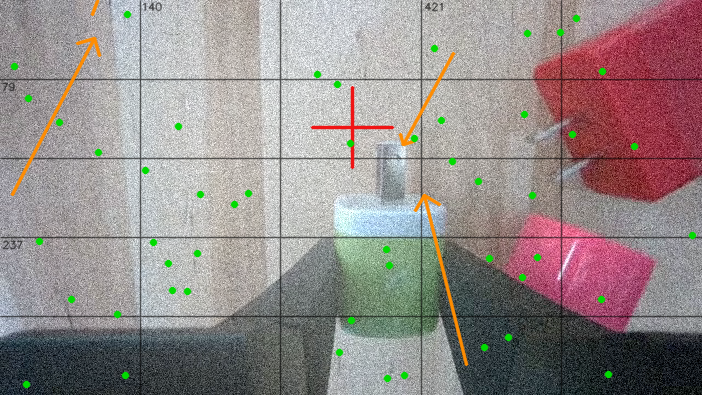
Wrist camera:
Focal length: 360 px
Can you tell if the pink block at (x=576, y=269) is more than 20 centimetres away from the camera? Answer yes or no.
no

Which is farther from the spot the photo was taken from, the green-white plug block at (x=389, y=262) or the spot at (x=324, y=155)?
the spot at (x=324, y=155)

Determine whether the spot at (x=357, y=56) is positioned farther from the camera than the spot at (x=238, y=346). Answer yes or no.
yes

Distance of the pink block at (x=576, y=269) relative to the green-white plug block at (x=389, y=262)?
4.9 centimetres

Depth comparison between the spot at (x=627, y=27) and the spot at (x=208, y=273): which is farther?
the spot at (x=208, y=273)

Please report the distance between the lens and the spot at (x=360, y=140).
11.1 centimetres

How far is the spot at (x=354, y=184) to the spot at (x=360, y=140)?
1.4 centimetres

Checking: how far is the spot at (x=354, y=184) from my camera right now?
11.3 centimetres

